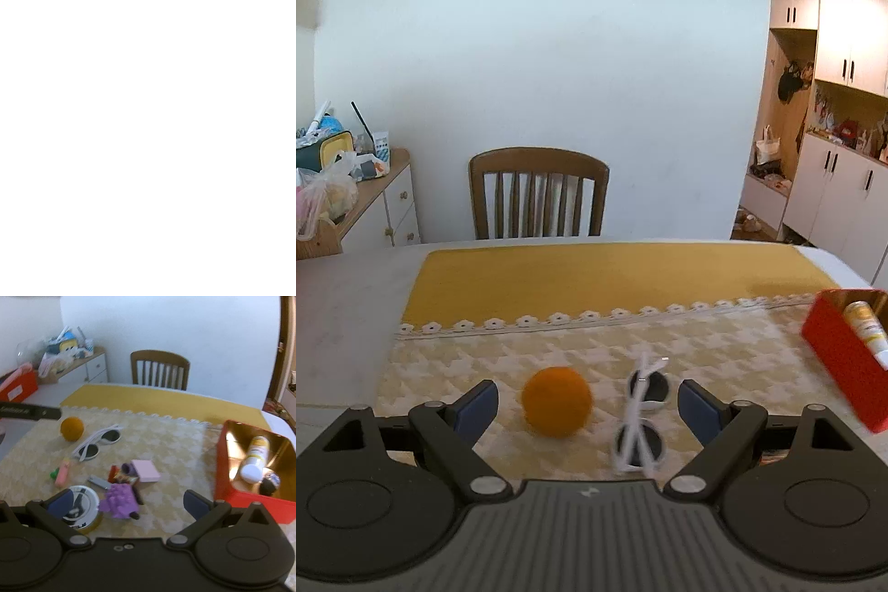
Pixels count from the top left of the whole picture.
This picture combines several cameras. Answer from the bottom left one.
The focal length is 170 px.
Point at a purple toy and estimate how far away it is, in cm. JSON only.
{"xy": [120, 501], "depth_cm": 21.6}
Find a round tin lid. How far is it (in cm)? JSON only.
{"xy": [82, 508], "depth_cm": 23.0}
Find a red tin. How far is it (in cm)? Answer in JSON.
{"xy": [247, 502], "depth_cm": 18.9}
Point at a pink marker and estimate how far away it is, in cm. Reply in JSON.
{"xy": [62, 472], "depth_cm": 29.4}
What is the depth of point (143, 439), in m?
0.367
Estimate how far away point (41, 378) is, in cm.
70.0
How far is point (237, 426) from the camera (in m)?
0.304
